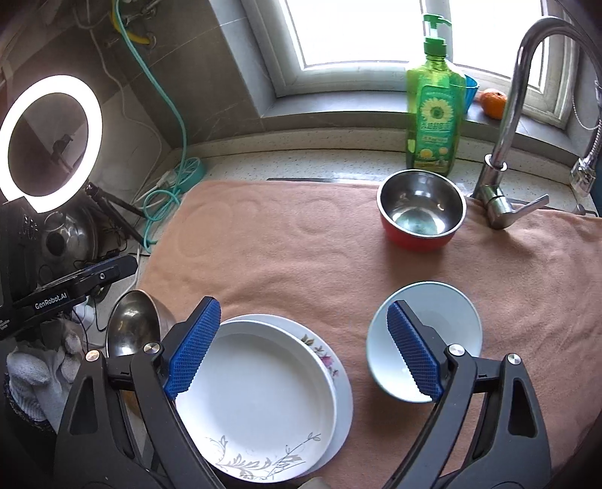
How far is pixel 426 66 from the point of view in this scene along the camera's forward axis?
213 millimetres

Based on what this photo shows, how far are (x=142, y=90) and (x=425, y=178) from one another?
0.685 m

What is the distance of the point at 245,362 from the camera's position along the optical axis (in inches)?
8.69

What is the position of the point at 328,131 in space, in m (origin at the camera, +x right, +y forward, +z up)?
(0.052, 0.435, 0.221)

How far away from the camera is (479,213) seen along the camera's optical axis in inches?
10.58

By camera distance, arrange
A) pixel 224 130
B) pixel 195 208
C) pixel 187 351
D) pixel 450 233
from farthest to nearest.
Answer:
pixel 224 130 → pixel 195 208 → pixel 450 233 → pixel 187 351

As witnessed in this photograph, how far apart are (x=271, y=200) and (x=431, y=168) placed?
0.281 metres

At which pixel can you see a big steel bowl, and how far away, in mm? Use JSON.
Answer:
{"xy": [131, 325], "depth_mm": 266}

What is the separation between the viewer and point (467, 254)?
24.6 cm

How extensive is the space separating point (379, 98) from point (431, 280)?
1.245 ft

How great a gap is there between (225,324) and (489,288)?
1.037 ft

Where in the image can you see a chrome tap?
[511,112]

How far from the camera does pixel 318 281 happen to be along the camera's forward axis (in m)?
0.282

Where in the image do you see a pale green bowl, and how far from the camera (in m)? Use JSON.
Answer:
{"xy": [432, 320], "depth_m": 0.196}

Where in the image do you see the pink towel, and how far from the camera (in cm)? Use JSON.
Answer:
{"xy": [301, 256], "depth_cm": 30.9}

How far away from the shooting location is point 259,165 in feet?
1.654

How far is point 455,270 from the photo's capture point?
0.795 ft

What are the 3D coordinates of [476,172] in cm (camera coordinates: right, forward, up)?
(34.2, 35.1, 13.2)

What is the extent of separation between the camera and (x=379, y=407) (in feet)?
0.617

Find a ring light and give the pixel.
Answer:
[49,135]

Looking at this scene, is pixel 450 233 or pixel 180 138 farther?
pixel 180 138

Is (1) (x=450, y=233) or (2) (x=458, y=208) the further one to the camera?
(2) (x=458, y=208)

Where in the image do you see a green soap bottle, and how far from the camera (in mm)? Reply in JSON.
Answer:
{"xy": [432, 112], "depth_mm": 256}
